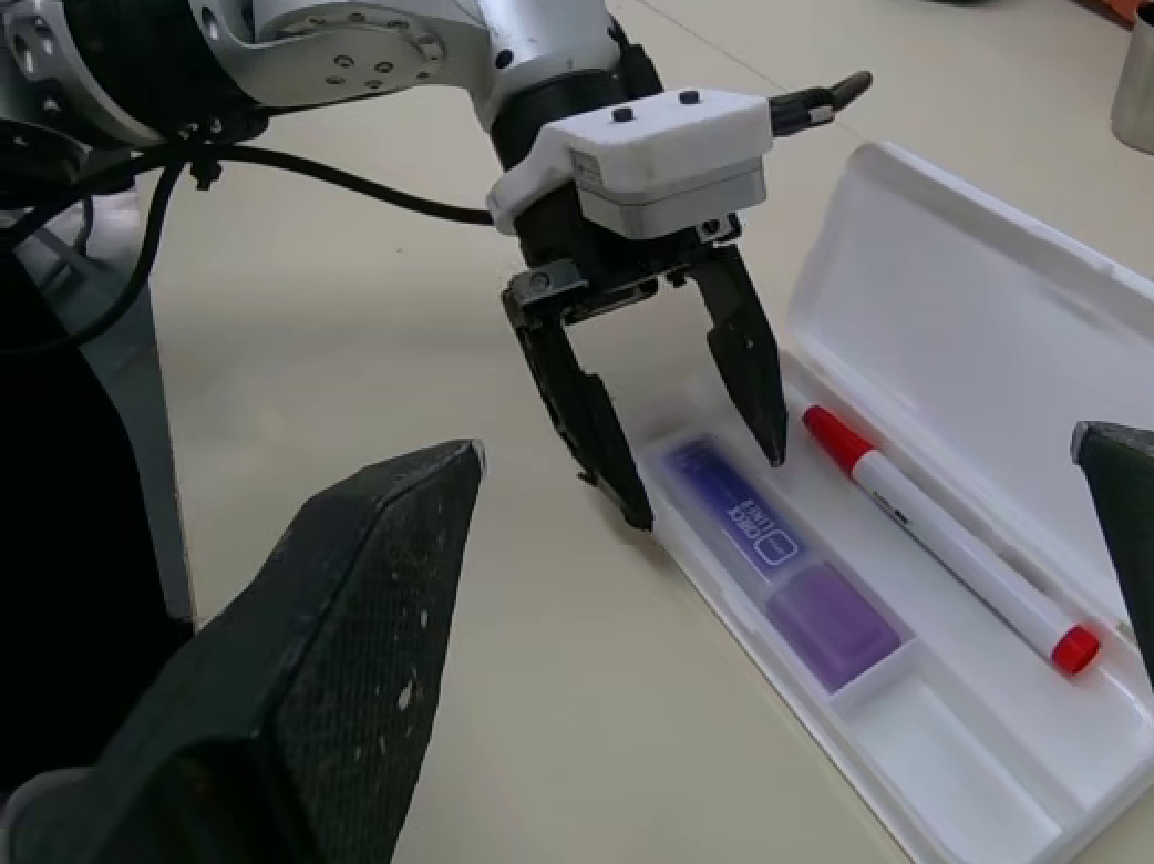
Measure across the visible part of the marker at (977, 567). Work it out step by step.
Physical size ≈ 12.7 cm
Edges: (803, 418), (1089, 663)
Apparent size = sqrt((1089 - 803)^2 + (663 - 418)^2) = 377 px
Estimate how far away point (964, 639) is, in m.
0.27
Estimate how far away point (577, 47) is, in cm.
27.3
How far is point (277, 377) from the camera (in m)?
0.39
